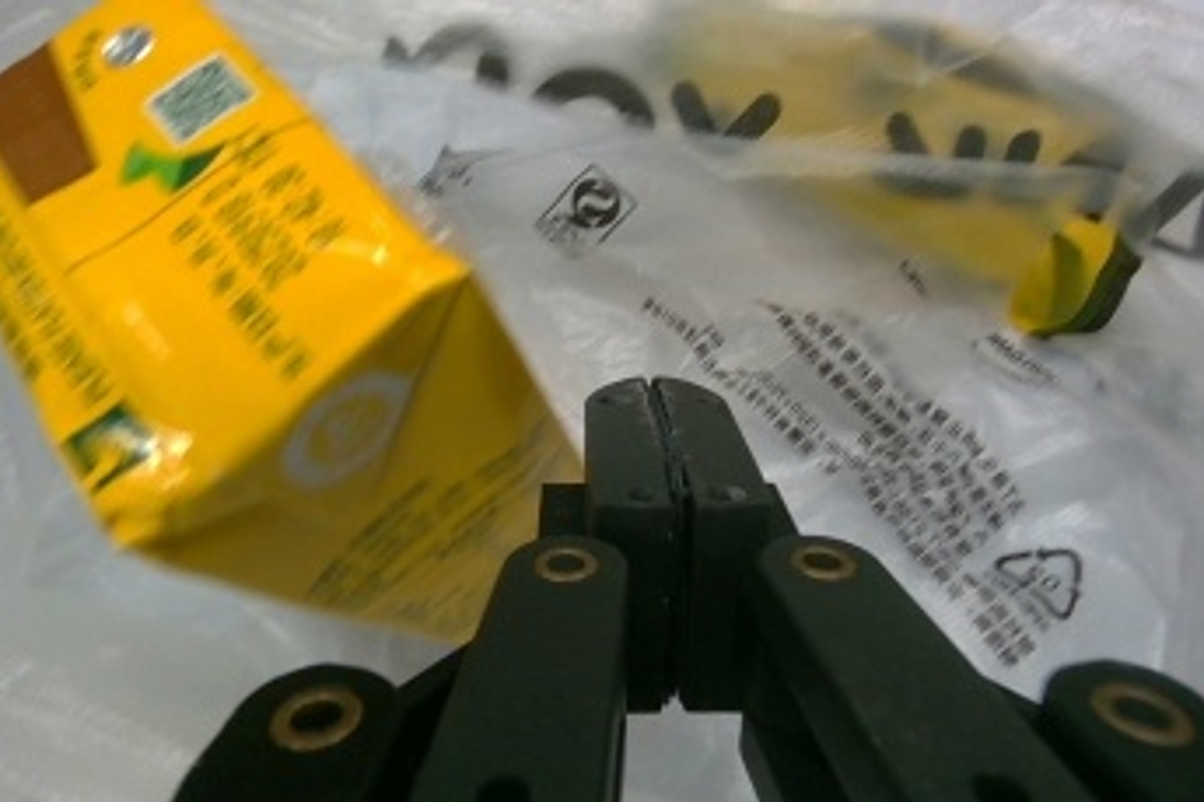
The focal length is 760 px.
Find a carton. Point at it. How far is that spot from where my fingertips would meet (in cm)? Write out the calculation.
Where the fingertips would meet: pixel (664, 464), depth ≈ 11.2 cm
Carton: pixel (194, 334), depth ≈ 7.0 cm
Forward = object depth - fingertip depth = 7.0 - 11.2 = -4.2 cm
Right of the fingertips ≈ -4.6 cm
Down from the fingertips ≈ -1.4 cm
Straight-line distance = √(forward² + right² + down²) = √((-4.2)² + (-4.6)² + (-1.4)²) = 6.4 cm
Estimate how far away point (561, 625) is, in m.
0.06
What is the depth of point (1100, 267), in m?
0.15
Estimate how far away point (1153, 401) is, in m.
0.16
